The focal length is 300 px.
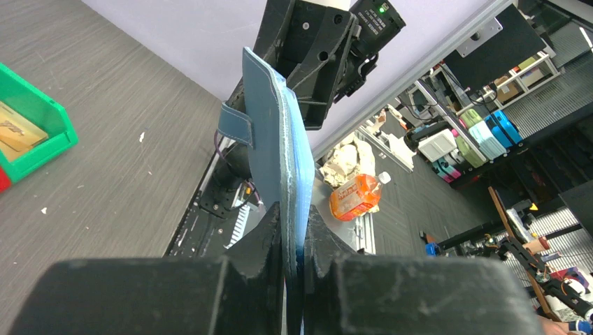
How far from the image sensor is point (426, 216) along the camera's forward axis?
353.5 centimetres

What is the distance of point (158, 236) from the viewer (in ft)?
1.800

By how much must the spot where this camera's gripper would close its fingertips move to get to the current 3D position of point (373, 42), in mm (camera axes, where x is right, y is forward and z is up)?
(84, 166, 151)

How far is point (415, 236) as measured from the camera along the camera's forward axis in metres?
3.075

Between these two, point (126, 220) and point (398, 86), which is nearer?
point (126, 220)

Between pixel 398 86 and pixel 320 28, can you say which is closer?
pixel 320 28

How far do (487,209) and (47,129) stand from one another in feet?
21.309

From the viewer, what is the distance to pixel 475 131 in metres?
4.144

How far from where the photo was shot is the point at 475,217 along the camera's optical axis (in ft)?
15.813

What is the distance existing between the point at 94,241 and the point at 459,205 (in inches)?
197.84

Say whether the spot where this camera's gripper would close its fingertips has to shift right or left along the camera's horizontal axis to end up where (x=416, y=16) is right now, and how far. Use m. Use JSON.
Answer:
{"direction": "right", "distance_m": 0.287}

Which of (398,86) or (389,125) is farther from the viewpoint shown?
(389,125)

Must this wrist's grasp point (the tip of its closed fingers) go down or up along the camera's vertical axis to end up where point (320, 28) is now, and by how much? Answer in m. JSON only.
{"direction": "up", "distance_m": 0.130}

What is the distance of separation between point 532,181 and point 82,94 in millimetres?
5422

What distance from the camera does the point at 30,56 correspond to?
22.57 inches

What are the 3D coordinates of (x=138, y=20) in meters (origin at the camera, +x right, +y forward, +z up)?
(-0.410, 0.774, 0.387)

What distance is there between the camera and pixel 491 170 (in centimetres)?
465.3

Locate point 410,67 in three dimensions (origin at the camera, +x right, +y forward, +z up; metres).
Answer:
(0.301, 0.791, 0.269)

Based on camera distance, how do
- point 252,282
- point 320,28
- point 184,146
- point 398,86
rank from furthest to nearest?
point 398,86, point 184,146, point 320,28, point 252,282

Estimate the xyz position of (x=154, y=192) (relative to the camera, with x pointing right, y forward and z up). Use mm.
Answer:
(-278, 592, -45)

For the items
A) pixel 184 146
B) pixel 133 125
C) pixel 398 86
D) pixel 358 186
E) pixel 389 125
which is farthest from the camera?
pixel 389 125

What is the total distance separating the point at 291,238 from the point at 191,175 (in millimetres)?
621

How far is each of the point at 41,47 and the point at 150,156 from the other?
0.301m

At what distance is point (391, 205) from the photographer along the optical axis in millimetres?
3105

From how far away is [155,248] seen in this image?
534 millimetres

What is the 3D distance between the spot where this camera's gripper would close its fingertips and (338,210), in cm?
78.6
